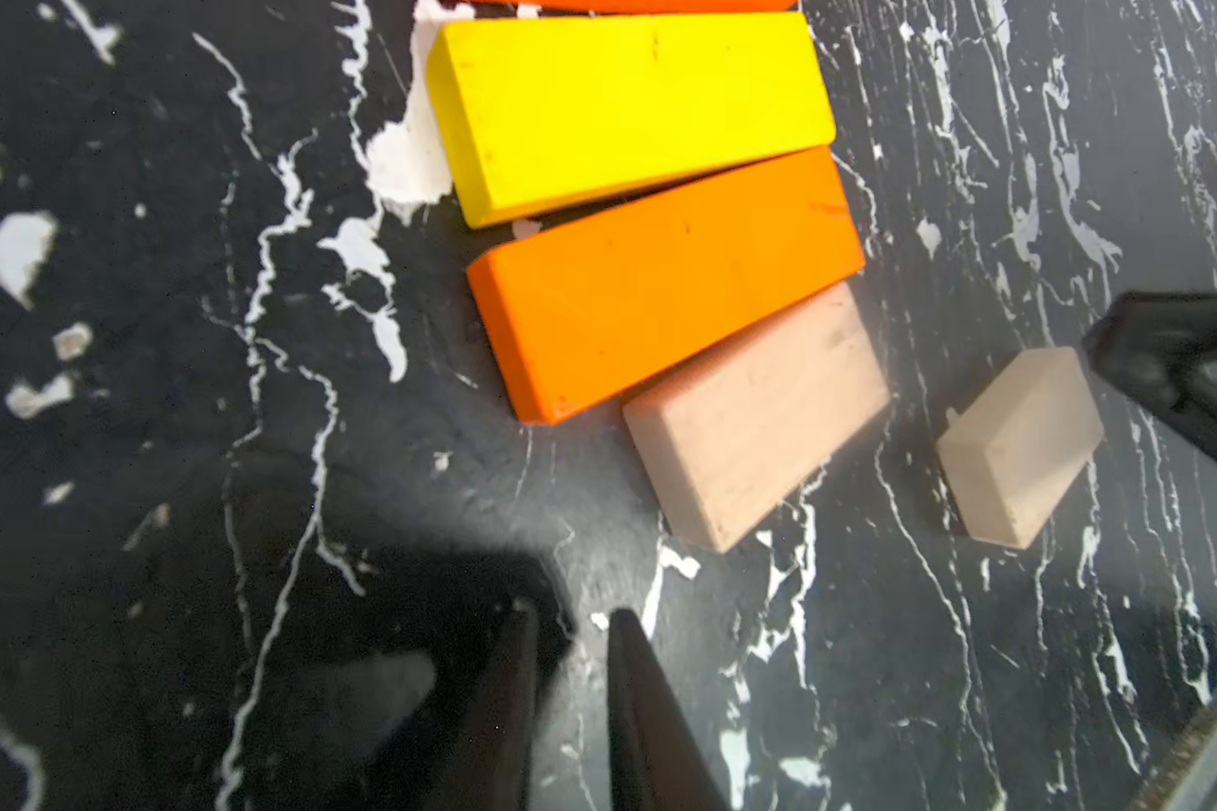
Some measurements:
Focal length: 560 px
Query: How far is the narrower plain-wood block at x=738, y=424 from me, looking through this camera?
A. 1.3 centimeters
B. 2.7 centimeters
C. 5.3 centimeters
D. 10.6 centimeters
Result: D
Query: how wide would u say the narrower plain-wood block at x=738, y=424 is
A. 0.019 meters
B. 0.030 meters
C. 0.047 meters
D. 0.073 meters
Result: B
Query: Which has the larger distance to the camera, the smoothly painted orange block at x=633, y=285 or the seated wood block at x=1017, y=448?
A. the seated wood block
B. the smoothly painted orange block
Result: A
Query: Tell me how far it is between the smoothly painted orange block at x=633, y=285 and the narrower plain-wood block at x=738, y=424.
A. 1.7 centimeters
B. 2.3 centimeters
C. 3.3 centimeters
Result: C
